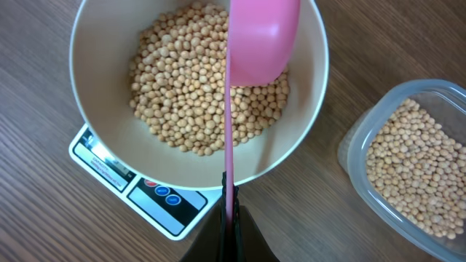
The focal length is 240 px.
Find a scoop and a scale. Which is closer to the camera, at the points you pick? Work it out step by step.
Scoop: pixel (263, 26), depth ≈ 10.0 cm
Scale: pixel (172, 207), depth ≈ 23.9 cm
Comparison: 10.0 < 23.9
Answer: scoop
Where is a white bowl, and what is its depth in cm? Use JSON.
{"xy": [111, 22], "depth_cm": 17.7}
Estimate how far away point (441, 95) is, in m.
0.191
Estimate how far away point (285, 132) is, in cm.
17.5
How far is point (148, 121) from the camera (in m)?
0.203
